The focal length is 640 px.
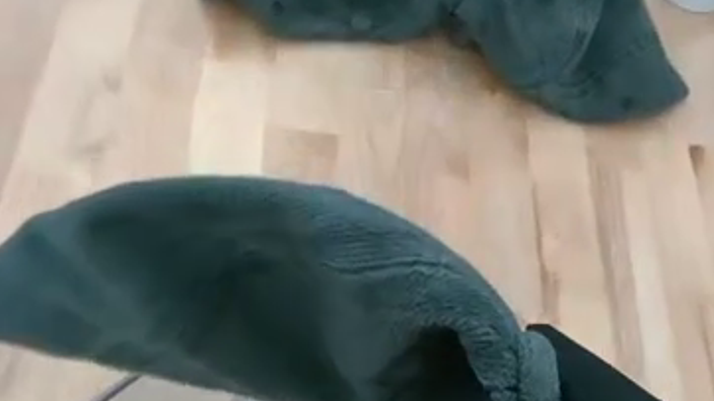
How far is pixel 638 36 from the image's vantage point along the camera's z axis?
19.18 inches

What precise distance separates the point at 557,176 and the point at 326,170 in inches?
6.63

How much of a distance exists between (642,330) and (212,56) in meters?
0.35

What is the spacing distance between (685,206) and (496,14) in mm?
205

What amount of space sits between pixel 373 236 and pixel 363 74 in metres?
0.39

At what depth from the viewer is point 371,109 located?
46.3cm

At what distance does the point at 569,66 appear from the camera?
0.47 metres

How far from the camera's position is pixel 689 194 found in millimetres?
469

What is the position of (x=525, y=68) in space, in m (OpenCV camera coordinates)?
(0.126, -0.098, 0.467)

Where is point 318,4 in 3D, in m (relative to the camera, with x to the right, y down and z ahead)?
(-0.026, -0.141, 0.479)

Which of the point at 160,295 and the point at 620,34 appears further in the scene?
the point at 620,34

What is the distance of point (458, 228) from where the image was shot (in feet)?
1.40

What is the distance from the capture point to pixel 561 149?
0.47 meters

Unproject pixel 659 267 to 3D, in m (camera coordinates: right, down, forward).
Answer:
(0.218, 0.048, 0.433)

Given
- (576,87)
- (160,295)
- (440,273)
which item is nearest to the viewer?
(440,273)

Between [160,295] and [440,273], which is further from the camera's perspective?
[160,295]

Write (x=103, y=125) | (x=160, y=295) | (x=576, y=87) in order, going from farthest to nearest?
1. (x=576, y=87)
2. (x=103, y=125)
3. (x=160, y=295)

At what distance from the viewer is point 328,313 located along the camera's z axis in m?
0.11

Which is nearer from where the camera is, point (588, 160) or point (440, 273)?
point (440, 273)

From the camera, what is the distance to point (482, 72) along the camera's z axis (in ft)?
1.63

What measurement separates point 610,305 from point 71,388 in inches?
12.87

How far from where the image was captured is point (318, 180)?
428 mm
